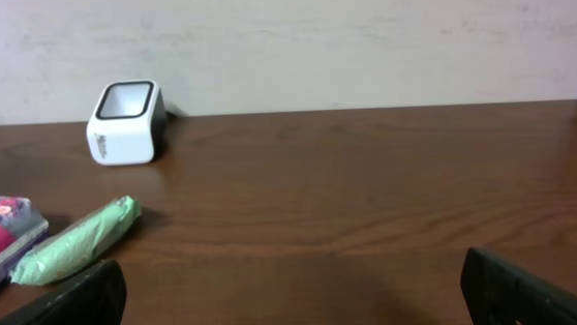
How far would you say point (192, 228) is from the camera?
13.98 inches

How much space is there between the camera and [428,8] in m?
0.525

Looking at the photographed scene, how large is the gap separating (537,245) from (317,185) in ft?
0.745

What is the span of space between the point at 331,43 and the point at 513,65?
1.044ft

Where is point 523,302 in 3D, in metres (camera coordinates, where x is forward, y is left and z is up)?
(0.073, -0.051, -0.031)

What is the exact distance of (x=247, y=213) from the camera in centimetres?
37.3

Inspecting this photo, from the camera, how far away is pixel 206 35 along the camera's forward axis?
53.8cm

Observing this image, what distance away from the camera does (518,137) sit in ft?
1.645

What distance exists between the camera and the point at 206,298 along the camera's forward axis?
0.281 meters

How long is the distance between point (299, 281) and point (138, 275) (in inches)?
5.80

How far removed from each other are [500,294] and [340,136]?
449mm

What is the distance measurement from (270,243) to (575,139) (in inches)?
18.86

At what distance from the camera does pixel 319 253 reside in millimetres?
320

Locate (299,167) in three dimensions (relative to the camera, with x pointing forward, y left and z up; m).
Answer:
(0.450, -0.014, -0.006)

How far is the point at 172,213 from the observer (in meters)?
0.379

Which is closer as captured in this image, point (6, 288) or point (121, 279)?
point (121, 279)

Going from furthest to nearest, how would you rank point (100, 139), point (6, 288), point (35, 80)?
point (35, 80) → point (100, 139) → point (6, 288)

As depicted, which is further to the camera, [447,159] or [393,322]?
[447,159]

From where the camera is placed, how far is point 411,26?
538 millimetres

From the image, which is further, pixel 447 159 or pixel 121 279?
pixel 447 159

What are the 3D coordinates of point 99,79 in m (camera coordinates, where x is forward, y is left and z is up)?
(0.571, 0.325, 0.143)

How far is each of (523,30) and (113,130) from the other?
0.649m

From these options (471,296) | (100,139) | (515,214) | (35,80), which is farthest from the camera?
(35,80)
